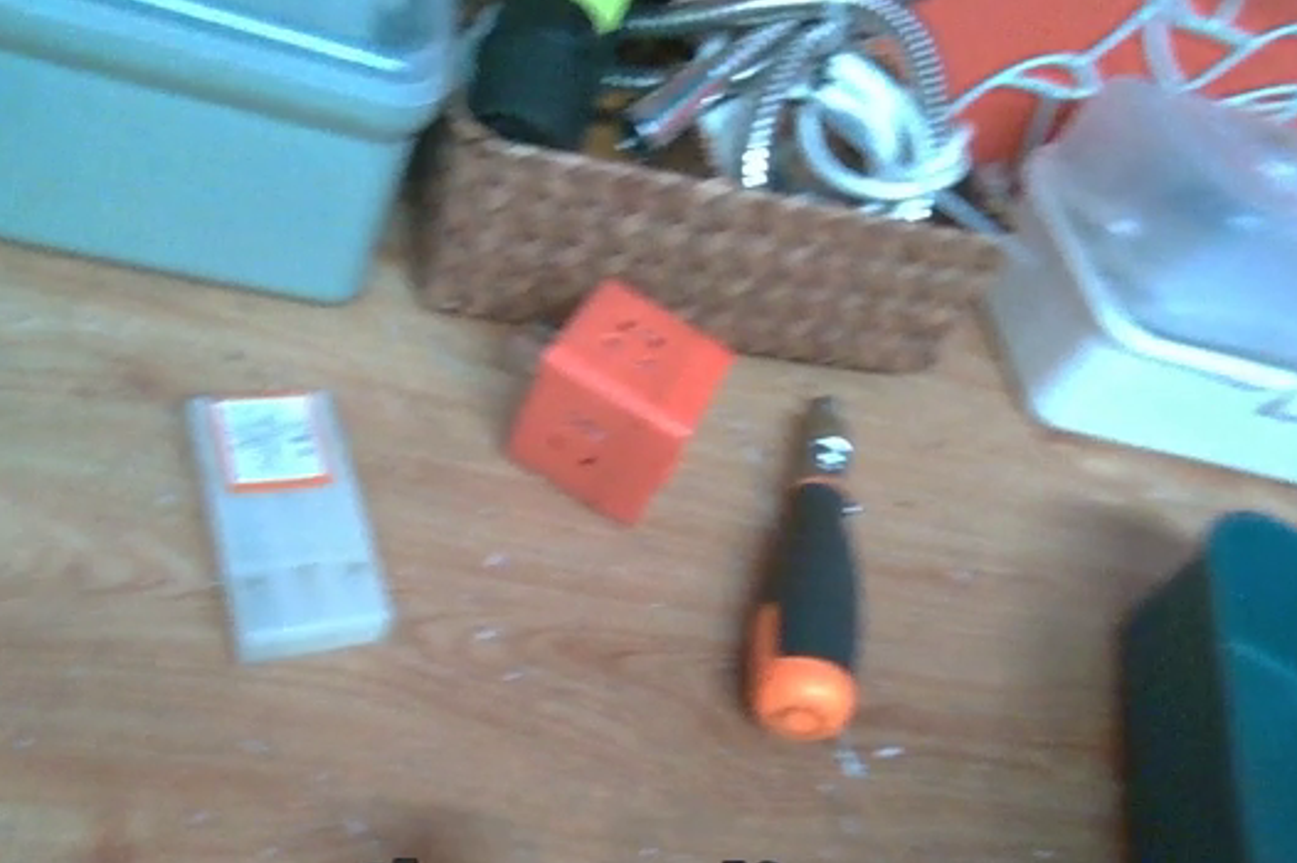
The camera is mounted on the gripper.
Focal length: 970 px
How wide do my fingers need to spread to hold the small translucent box located at (x=289, y=523)?
a: 0.2 inches
b: 0.5 inches
c: 1.0 inches
d: 1.9 inches
d
the orange socket cube located at (x=630, y=376) how wide
a: 2.3 inches
b: 1.2 inches
a
Give me the depth of the orange socket cube located at (x=630, y=376).
a: 4.1 inches
b: 7.4 inches
c: 13.5 inches
c
Between the orange socket cube located at (x=630, y=376) and the small translucent box located at (x=289, y=523), what's the distance?
a: 5.1 inches
b: 2.4 inches
c: 1.1 inches
a
